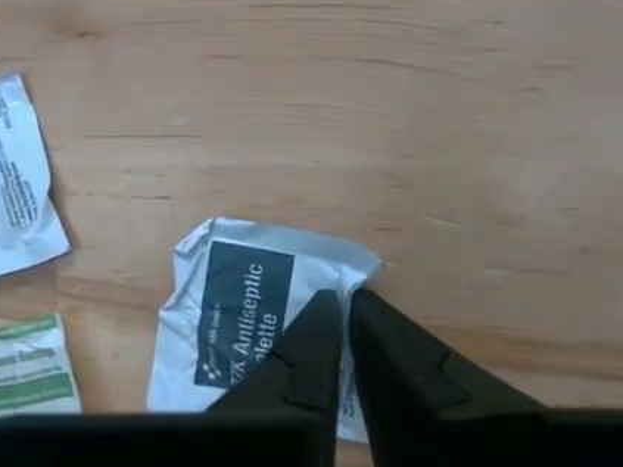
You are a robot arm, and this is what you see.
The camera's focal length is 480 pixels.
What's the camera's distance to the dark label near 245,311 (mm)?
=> about 113 millimeters
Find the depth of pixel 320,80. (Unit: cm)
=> about 10.4 centimeters
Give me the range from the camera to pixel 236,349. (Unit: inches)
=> about 4.5 inches
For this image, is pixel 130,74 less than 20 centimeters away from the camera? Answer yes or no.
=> yes
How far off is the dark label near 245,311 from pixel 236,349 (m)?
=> about 0.010 meters
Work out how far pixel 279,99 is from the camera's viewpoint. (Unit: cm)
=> about 10.7 centimeters
